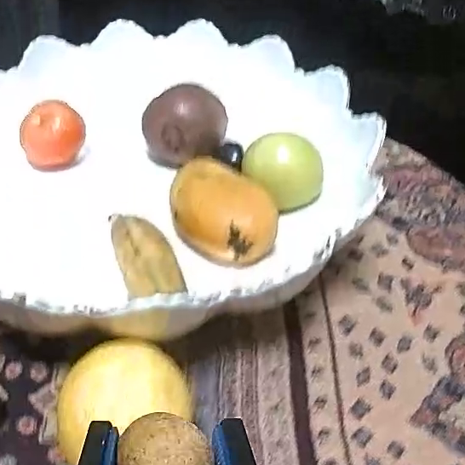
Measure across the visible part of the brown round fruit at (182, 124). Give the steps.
True span ≈ 5.5 cm
Opposite edges: (143, 135), (226, 112)
Apparent span = √((226 - 143)² + (135 - 112)²) = 86 px
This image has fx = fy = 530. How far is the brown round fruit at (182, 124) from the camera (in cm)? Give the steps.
Distance from the camera = focal length × true span / apparent span = 530 × 5.5 / 86 = 33.9 cm
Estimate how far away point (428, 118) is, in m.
0.394
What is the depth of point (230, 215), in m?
0.266
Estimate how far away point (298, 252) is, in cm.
27.0
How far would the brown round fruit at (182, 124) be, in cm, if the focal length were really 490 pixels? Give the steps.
Distance from the camera = focal length × true span / apparent span = 490 × 5.5 / 86 = 31.3 cm
